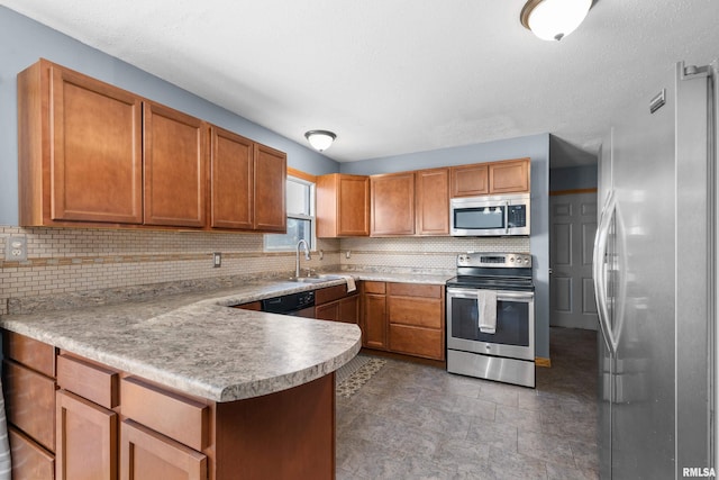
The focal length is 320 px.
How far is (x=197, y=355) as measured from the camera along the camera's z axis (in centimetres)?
97

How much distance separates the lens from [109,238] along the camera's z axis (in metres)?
2.00

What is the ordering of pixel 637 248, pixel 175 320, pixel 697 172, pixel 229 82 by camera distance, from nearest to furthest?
1. pixel 697 172
2. pixel 637 248
3. pixel 175 320
4. pixel 229 82

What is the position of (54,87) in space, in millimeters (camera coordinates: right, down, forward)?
(-1429, -716, 1484)

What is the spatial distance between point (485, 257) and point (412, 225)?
36.2 inches

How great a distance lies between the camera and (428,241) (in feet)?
13.5

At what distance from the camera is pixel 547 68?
2.17 metres

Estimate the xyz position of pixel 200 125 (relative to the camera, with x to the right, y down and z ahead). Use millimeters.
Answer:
(-1088, -784, 2168)

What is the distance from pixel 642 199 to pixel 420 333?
8.59 feet

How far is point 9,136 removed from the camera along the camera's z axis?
63.5 inches

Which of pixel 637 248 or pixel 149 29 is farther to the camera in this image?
pixel 149 29

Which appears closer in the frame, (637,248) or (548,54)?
(637,248)

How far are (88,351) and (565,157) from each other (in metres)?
5.31

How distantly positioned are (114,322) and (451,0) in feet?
7.26

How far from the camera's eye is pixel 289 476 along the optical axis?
1000mm

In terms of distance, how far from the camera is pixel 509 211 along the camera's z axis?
3277 mm

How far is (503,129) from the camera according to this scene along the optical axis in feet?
11.0

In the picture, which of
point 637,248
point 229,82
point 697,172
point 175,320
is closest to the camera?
point 697,172

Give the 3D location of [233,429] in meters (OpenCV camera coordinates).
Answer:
(-0.33, 0.50, 0.84)

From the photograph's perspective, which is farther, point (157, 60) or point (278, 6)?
point (157, 60)

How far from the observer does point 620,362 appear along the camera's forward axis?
49.0 inches

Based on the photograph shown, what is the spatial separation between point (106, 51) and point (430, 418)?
3.29 meters

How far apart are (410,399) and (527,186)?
235 cm
